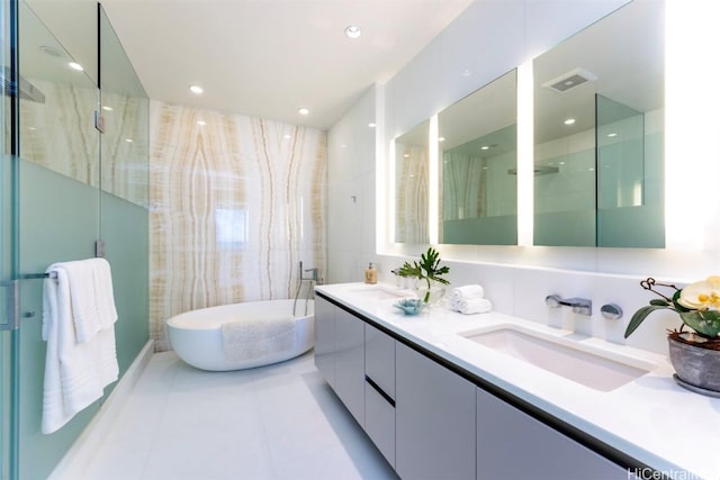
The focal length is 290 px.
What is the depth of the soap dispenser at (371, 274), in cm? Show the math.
Edge pixels: (371, 262), (371, 284)
True span ≈ 19.1 cm
Span in pixels = 284 - 262 = 22 px
Depth = focal length * true span / span in pixels = 290 * 19.1 / 22 = 251.8 cm
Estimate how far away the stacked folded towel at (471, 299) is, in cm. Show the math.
Edge pixels: (450, 303), (491, 303)
True span ≈ 21.4 cm
Span in pixels = 491 - 450 = 41 px
Depth = focal length * true span / span in pixels = 290 * 21.4 / 41 = 151.4 cm
